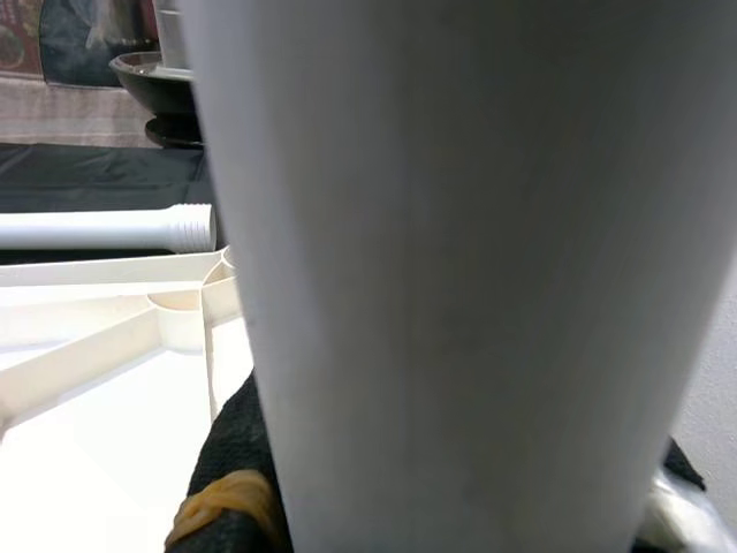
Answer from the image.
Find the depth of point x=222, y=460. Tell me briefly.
It's roughly 6.8 centimeters from the lens.
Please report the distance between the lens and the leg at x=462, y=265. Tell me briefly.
Close to 4.5 centimeters.
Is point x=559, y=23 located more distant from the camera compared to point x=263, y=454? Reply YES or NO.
NO.
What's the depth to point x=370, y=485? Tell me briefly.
The camera is 6.0 centimeters from point x=370, y=485.
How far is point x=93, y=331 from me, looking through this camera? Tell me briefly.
Roughly 25.9 centimeters from the viewpoint.
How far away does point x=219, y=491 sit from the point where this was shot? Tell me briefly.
Approximately 6.3 centimeters.
